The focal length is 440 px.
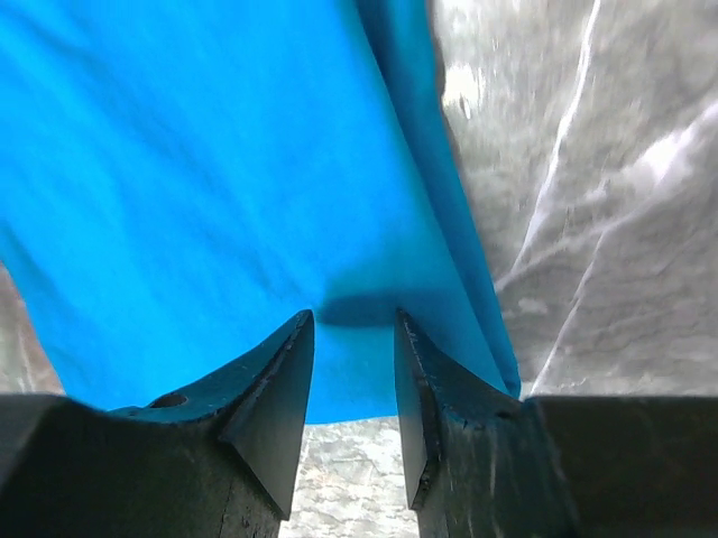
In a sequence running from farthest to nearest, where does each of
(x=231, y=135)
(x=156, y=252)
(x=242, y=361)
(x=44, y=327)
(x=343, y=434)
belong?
1. (x=44, y=327)
2. (x=343, y=434)
3. (x=156, y=252)
4. (x=231, y=135)
5. (x=242, y=361)

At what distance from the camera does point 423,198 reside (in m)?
0.136

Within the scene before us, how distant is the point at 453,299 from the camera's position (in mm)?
143

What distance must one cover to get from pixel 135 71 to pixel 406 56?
0.324 ft

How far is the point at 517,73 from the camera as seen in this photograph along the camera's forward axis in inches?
4.85

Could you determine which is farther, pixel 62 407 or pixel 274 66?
pixel 274 66

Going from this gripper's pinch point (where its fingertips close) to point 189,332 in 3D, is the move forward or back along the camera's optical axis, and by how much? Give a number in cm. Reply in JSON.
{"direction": "forward", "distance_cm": 3.9}

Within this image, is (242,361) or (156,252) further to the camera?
(156,252)

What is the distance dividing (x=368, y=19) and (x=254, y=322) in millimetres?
113

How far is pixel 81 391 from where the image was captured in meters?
0.231

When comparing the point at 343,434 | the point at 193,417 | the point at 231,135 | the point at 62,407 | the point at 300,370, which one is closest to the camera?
the point at 62,407

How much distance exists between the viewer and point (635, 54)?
111 millimetres

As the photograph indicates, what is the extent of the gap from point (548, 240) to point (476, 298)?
29 mm

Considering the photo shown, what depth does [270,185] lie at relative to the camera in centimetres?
14.8

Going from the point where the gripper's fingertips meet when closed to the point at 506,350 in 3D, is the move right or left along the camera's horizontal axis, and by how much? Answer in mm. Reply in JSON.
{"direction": "right", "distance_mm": 53}

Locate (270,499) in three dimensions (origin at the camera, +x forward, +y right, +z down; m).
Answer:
(0.091, -0.020, 0.048)

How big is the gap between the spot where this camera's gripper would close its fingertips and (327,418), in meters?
0.050

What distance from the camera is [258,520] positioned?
8.2 centimetres

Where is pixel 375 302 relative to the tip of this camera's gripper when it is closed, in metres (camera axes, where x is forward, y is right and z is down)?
(0.001, 0.008, -0.006)

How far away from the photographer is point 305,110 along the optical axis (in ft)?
0.438

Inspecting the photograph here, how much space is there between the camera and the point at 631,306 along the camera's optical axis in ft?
0.436

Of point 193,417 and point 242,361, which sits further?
point 242,361

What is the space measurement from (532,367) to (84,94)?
0.636 feet

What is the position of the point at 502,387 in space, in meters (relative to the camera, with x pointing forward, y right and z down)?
(0.152, 0.046, 0.042)

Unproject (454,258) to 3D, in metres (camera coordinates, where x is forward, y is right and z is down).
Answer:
(0.142, 0.028, -0.003)
